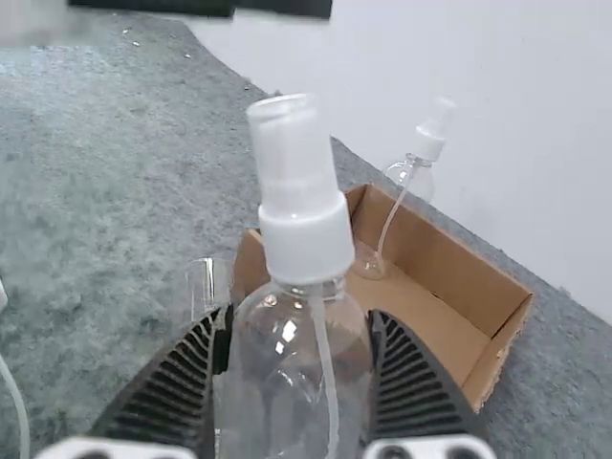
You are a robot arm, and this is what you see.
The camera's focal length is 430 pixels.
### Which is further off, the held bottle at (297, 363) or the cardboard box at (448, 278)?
cardboard box

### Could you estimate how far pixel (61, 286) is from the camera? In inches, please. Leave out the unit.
9.8

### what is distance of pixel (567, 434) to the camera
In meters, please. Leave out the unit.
0.277

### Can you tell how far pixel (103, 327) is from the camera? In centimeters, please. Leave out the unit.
23.5

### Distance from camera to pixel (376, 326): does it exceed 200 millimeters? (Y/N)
N

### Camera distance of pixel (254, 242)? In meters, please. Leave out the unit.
0.265

